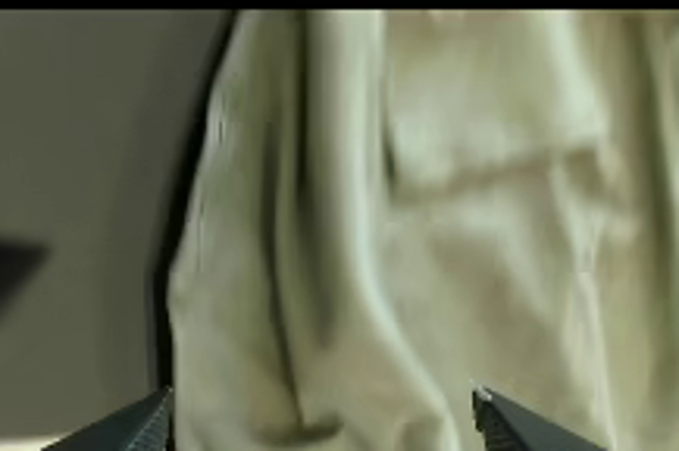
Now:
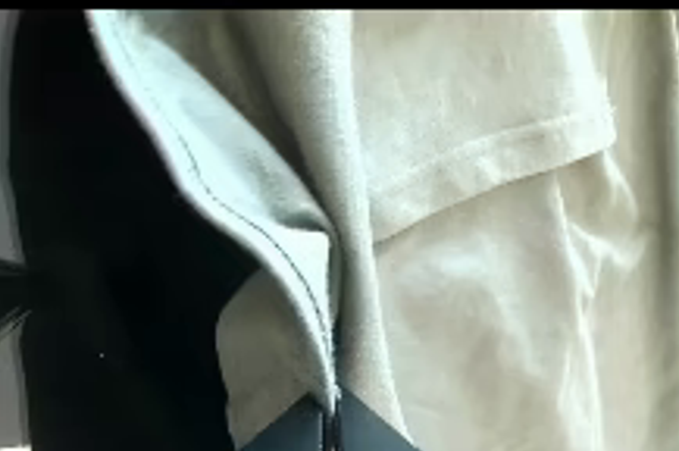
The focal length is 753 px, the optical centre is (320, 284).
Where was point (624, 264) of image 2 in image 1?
[622, 236]
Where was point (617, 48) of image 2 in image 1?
[612, 60]
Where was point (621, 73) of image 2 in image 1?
[616, 80]
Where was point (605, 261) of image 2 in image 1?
[604, 231]
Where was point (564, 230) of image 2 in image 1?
[568, 202]
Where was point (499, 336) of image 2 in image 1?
[514, 283]
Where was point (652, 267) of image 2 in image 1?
[648, 242]
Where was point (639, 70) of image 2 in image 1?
[632, 78]
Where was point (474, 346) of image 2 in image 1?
[493, 288]
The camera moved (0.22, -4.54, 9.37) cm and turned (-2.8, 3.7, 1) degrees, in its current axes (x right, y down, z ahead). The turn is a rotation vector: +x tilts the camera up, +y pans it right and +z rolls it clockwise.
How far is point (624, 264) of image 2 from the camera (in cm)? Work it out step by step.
In image 1: (622, 236)
Lens distortion: small
With the camera's turn undone = (622, 236) rotated by (2.8, -3.7, -1) degrees = (567, 196)
Parallax in y = 196 - 264 = -68 px
Pixels from centre = 196 - 284 = -88 px
Depth = (focal length × move down - pixels from centre × move ahead) / parallax = (753 × (-4.54) - (-88) × 9.37) / (-68) = (-3418.62 - (-824.56)) / (-68) = -2594.06 / (-68) = 38.1 cm
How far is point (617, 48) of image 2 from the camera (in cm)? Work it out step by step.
In image 1: (612, 60)
Lens distortion: small
With the camera's turn undone = (612, 60) rotated by (2.8, -3.7, -1) degrees = (557, 20)
Parallax in x = 557 - 617 = -60 px
Pixels from centre = 557 - 320 = 237 px
Depth = (focal length × move right - pixels from centre × move ahead) / parallax = (753 × 0.22 - 237 × 9.37) / (-60) = (165.66 - 2220.69) / (-60) = -2055.03 / (-60) = 34.3 cm
